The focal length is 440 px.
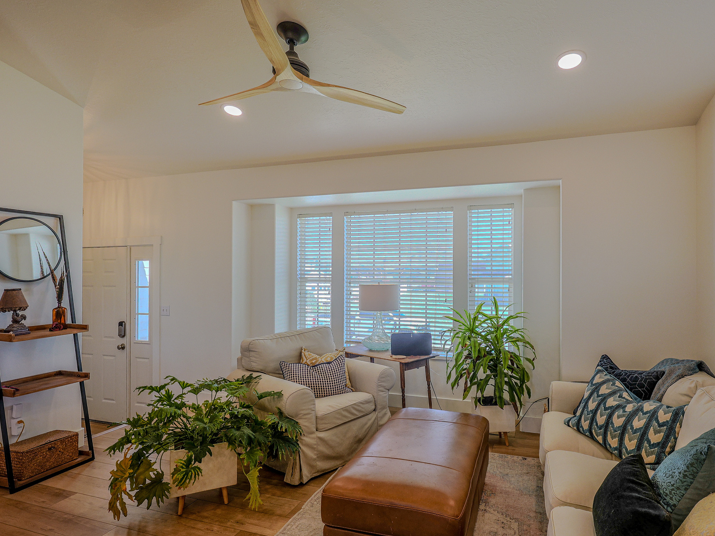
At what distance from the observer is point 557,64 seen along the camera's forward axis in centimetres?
251

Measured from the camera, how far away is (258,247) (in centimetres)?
506

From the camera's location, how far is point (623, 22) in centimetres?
210

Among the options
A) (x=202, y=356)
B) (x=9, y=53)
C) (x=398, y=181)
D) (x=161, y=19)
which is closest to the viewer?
(x=161, y=19)

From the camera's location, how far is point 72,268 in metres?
3.51

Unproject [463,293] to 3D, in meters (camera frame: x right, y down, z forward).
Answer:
(1.09, 0.26, 4.38)

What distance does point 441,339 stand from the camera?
4.41 meters

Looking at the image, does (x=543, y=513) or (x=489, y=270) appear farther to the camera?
(x=489, y=270)

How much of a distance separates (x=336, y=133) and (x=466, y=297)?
6.66ft

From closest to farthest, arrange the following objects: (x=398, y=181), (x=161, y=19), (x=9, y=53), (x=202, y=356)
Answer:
(x=161, y=19) < (x=9, y=53) < (x=398, y=181) < (x=202, y=356)

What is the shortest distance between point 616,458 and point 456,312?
186 centimetres

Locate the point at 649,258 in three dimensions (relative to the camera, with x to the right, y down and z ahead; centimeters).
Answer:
(219, -7, 310)

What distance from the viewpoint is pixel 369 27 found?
233 centimetres

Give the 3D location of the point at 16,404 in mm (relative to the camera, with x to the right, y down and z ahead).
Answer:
(-2235, 904, 3077)

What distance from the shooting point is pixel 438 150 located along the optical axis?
386cm

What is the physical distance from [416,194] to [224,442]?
269cm

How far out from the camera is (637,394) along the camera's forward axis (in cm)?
248

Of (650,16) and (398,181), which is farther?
(398,181)

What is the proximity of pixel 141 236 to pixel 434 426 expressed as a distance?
3.98m

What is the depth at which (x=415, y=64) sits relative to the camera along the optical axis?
2.62 m

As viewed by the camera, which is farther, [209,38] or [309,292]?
[309,292]

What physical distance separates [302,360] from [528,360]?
6.17 ft

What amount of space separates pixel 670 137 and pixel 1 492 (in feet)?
16.6
